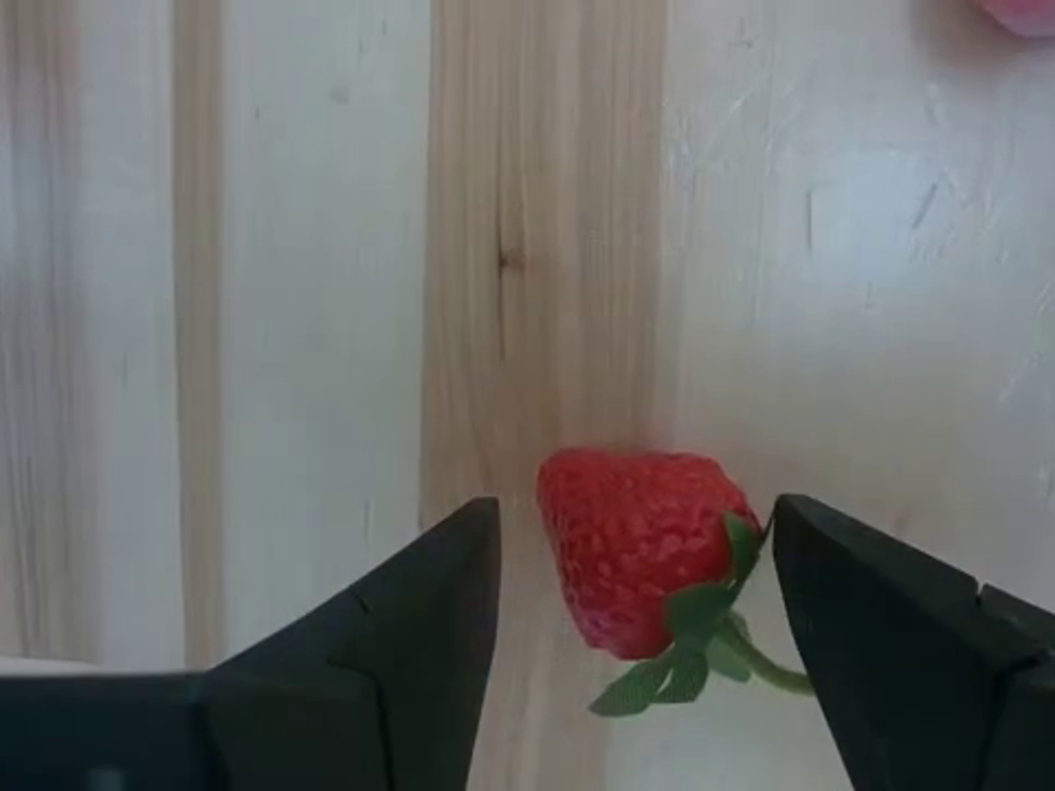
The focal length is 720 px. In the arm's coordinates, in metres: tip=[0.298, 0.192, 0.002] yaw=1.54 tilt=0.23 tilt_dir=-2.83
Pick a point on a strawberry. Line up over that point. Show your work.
Strawberry: pixel (634, 548)
Spot straight below the gripper: (642, 521)
Gap right in the image: about -0.001 m
Gap up in the image: about -0.002 m
Image right, in the arm's axes = (cos(yaw), sin(yaw)) = (cos(1.54), sin(1.54)) = (0.031, 1.000)
Image up, in the arm's axes = (-sin(yaw), cos(yaw)) = (-1.000, 0.031)
Move = gap right * image right + gap up * image up = -0.001 * (0.031, 1.000) + (-0.002) * (-1.000, 0.031) = (0.002, -0.001) m
Goal = tip + move = (0.298, 0.192) + (0.002, -0.001) = (0.300, 0.191) m
Distance to move = sqrt(0.002^2 + (-0.001)^2) = 0.002 m
Already lined up (within 0.02 m)? 0.002 < 0.02, so yes
